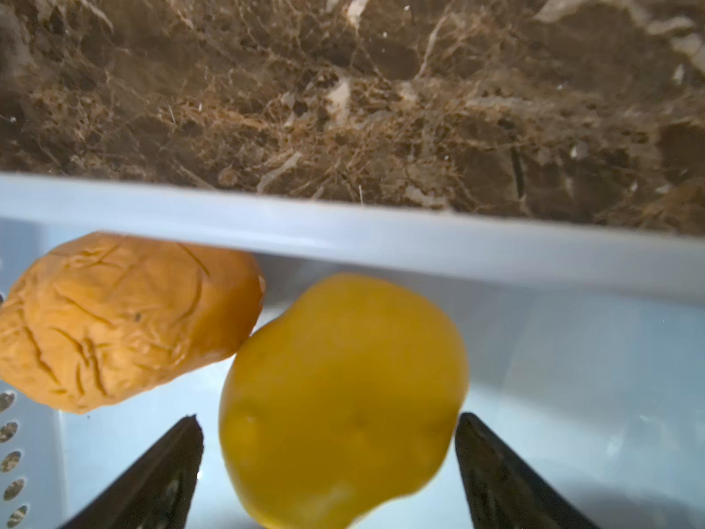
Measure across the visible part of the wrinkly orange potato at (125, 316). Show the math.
Real span: about 4.6 cm
Edges: (91, 234), (154, 386)
Span in the image = sqrt((154 - 91)^2 + (386 - 234)^2) = 165 px
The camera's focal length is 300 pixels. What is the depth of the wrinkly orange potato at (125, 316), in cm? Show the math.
Distance = focal length * real span / span in the image = 300 * 4.6 / 165 = 8.4 cm
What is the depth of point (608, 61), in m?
0.095
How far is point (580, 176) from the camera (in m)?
0.101
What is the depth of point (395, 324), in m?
0.080
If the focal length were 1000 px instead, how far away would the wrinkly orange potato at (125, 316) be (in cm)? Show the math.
Distance = focal length * real span / span in the image = 1000 * 4.6 / 165 = 27.9 cm
